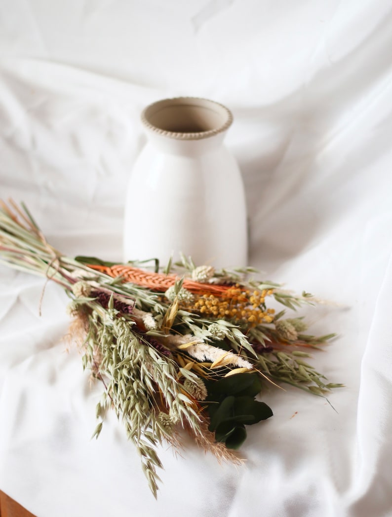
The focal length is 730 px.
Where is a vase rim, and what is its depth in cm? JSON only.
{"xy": [187, 103], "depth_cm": 84.3}
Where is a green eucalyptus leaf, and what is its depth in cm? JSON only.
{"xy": [236, 385], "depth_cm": 66.0}
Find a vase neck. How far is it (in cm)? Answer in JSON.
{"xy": [185, 143], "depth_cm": 77.2}
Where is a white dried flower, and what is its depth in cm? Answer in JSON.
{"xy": [216, 355], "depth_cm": 65.2}
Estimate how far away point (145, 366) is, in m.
0.662
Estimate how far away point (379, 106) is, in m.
0.811
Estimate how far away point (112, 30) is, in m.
0.907
